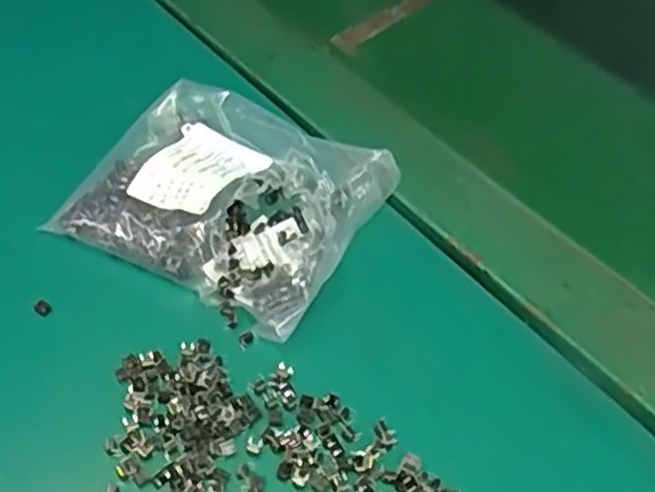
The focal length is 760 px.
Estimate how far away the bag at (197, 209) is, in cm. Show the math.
Opposite edges: (41, 230), (398, 168)
Actual size ≈ 19.0 cm
Apparent size = √((398 − 41)² + (230 − 168)²) = 362 px
Depth = focal length × actual size ÷ apparent size = 760 × 19.0 ÷ 362 = 39.9 cm
